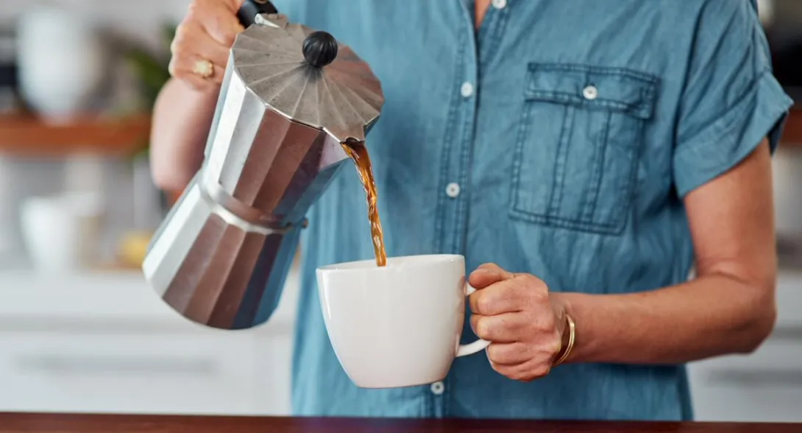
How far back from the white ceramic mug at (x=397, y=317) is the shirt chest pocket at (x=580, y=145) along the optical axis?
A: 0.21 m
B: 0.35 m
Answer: A
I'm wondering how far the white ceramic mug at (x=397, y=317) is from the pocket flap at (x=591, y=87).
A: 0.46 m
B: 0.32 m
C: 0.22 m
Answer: B
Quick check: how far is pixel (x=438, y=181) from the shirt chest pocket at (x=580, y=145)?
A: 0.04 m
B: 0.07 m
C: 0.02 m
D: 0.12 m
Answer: D
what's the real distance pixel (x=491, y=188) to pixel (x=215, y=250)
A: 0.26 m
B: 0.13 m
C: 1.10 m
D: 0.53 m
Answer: A
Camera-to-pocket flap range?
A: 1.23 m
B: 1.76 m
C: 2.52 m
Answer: A
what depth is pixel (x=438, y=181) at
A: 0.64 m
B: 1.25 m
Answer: B
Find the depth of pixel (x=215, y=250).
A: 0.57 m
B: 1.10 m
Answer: B
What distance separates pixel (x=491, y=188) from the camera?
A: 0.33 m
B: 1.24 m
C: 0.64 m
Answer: B
